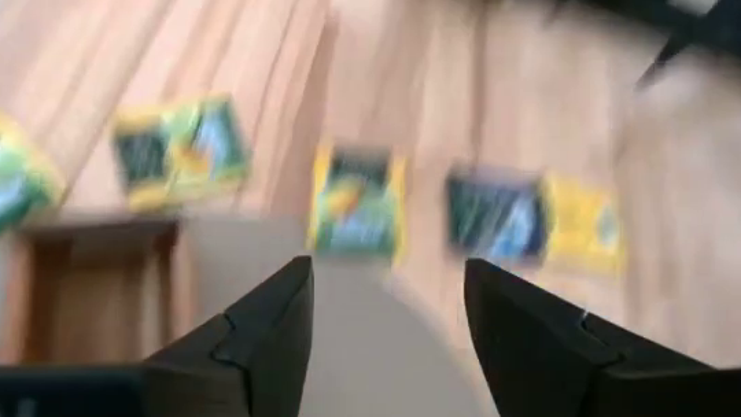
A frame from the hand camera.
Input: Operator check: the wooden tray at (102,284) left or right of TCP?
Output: left
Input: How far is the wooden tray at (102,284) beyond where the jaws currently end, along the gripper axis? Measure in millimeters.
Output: 112
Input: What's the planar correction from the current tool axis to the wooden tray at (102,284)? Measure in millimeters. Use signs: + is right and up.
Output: -144, -66
